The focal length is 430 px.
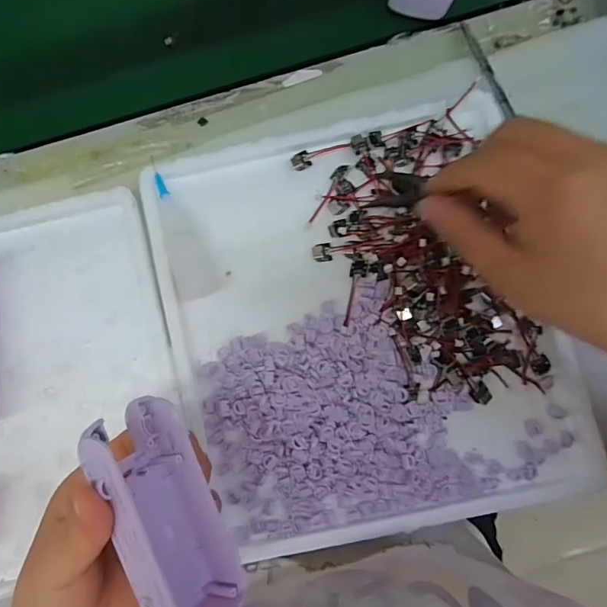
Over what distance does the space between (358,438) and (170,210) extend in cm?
19.7

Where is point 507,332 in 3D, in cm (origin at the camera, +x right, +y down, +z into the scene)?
(12.9, 2.1, 31.1)

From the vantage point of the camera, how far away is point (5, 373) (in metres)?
0.268

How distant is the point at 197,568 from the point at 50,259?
0.734ft

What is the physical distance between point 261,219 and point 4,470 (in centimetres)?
24.8

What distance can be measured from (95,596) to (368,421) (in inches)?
7.11

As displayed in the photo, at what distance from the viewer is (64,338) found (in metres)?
0.279

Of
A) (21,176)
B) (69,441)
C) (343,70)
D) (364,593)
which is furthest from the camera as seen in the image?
(343,70)

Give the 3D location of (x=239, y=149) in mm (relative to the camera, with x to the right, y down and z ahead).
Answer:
(-48, -108, 306)

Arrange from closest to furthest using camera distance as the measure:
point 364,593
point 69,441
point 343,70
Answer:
1. point 364,593
2. point 69,441
3. point 343,70

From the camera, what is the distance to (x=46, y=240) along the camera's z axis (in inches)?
11.23

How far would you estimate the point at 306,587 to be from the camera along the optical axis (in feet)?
0.755

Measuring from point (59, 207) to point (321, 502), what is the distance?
27.3 centimetres

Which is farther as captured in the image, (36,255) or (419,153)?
(419,153)

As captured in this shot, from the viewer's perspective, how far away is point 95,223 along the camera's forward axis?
29.0 centimetres

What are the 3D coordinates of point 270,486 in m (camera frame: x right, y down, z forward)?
(-0.024, 0.121, 0.277)

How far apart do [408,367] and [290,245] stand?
0.113 metres

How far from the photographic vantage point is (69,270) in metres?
0.286

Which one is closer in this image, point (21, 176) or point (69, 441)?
point (69, 441)

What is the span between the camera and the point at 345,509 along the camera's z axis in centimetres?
28.0

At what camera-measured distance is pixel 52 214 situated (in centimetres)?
28.8

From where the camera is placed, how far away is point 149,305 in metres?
0.280

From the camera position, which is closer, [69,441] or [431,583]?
[431,583]
